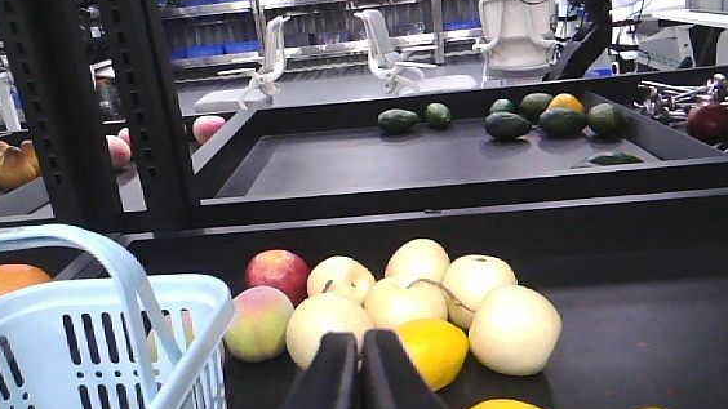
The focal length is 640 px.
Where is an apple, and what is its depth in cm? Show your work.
Pixel: (327, 312)
Edges: (285, 341), (365, 311)
Apparent size = √((365 - 285)² + (341 - 311)²) = 85 px
Physical size ≈ 8.0 cm
Depth = focal length · physical size / apparent size = 640 · 8.0 / 85 = 60.2 cm
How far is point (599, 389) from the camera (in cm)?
56.3
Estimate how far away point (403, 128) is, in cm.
150.1
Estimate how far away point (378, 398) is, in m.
0.092
